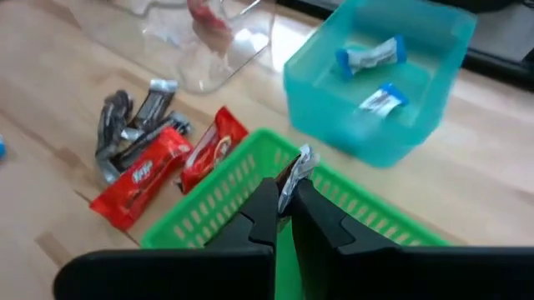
the red candy bar at column 121, row 203 how wide
31 mm
how long is the thing, the red candy bar at column 121, row 203
89 mm
Work out how far the teal bin at column 435, row 25 is from the red candy bar at column 121, row 203.
352 mm
